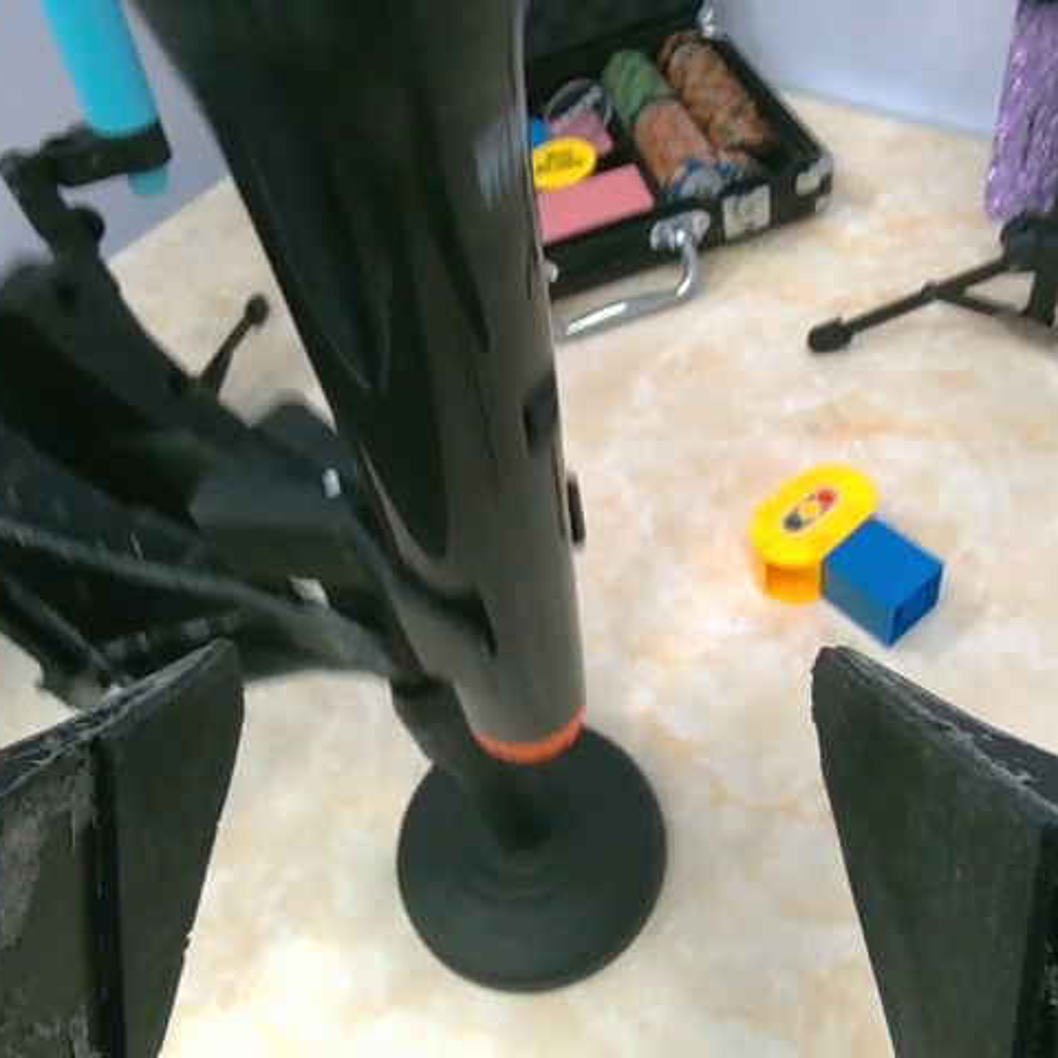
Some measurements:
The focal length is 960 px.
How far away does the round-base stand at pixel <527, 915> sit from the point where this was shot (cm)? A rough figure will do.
36 cm

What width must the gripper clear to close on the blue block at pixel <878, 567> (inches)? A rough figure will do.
2 in

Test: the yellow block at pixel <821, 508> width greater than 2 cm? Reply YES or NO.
YES

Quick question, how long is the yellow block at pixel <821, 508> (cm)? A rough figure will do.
7 cm

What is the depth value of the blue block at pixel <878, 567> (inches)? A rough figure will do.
16 in

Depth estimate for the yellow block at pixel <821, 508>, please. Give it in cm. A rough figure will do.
42 cm

